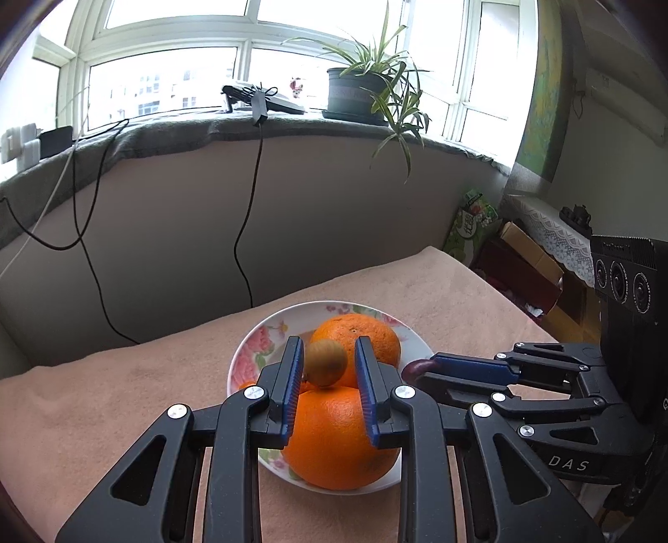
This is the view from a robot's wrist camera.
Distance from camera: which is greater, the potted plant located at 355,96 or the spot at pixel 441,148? spot at pixel 441,148
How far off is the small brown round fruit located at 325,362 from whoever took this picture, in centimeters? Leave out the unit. 13.1
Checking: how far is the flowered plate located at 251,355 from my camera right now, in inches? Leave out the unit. 7.8
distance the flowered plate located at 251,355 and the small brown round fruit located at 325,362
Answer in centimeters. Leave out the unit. 9.4
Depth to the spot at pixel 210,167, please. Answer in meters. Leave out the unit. 0.285
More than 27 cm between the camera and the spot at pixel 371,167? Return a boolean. true
